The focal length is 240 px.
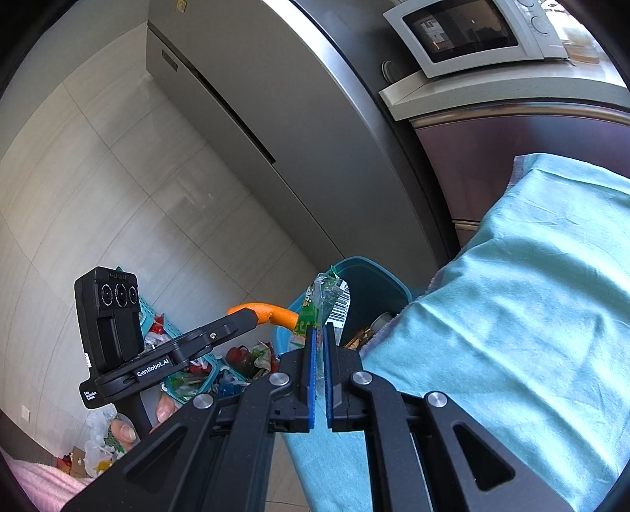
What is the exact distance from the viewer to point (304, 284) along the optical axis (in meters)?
1.57

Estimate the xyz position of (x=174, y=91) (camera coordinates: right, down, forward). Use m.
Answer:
(-0.721, -0.916, 0.799)

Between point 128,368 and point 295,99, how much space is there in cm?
67.2

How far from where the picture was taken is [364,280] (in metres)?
0.41

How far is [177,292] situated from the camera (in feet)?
3.79

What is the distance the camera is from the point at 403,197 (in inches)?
23.52

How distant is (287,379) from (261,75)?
741 millimetres

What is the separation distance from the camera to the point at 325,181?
77.1cm

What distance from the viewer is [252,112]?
67.4cm

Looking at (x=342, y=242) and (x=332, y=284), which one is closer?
(x=332, y=284)

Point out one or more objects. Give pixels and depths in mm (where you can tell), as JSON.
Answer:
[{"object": "green-and-clear snack wrapper", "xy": [325, 303]}, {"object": "blue bin", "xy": [388, 282], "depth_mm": 320}]

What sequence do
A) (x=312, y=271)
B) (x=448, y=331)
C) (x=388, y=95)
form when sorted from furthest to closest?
(x=312, y=271) → (x=388, y=95) → (x=448, y=331)

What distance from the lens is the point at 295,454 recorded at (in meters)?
0.16

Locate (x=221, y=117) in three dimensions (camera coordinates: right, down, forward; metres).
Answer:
(-0.400, -0.650, 0.799)

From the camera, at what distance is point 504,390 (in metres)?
0.11

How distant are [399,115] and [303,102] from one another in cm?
24.7

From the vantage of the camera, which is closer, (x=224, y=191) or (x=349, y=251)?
(x=349, y=251)

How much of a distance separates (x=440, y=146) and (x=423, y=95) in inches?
5.33
